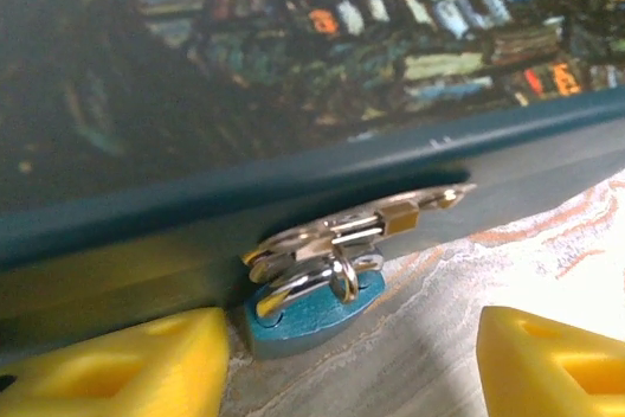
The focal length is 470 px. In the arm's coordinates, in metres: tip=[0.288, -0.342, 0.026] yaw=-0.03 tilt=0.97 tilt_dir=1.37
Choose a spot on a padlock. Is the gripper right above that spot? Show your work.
Padlock: pixel (313, 310)
Going straight down, the gripper lands at: (336, 335)
Error right in the picture ≈ -0.009 m
Error up in the picture ≈ 0.002 m
Picture right, in the arm's axes = (cos(yaw), sin(yaw)) = (cos(-0.03), sin(-0.03)) = (1.000, -0.030)
Picture up, in the arm's axes = (-sin(yaw), cos(yaw)) = (0.030, 1.000)
Move = error right × picture right + error up × picture up = -0.009 × (1.000, -0.030) + 0.002 × (0.030, 1.000) = (-0.009, 0.002) m
New position = tip + move = (0.288, -0.342) + (-0.009, 0.002) = (0.279, -0.340) m
Length of the move = √((-0.009)² + 0.002²) = 0.009 m
Lined up (within 0.02 m)? 0.009 < 0.02, so yes
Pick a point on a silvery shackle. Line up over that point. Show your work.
Silvery shackle: pixel (298, 277)
Going straight down, the gripper lands at: (336, 335)
Error right in the picture ≈ -0.013 m
Error up in the picture ≈ 0.005 m
Picture right, in the arm's axes = (cos(yaw), sin(yaw)) = (cos(-0.03), sin(-0.03)) = (1.000, -0.030)
Picture up, in the arm's axes = (-sin(yaw), cos(yaw)) = (0.030, 1.000)
Move = error right × picture right + error up × picture up = -0.013 × (1.000, -0.030) + 0.005 × (0.030, 1.000) = (-0.013, 0.005) m
New position = tip + move = (0.288, -0.342) + (-0.013, 0.005) = (0.275, -0.337) m
Length of the move = √((-0.013)² + 0.005²) = 0.014 m
Already lined up (within 0.02 m)? 0.014 < 0.02, so yes
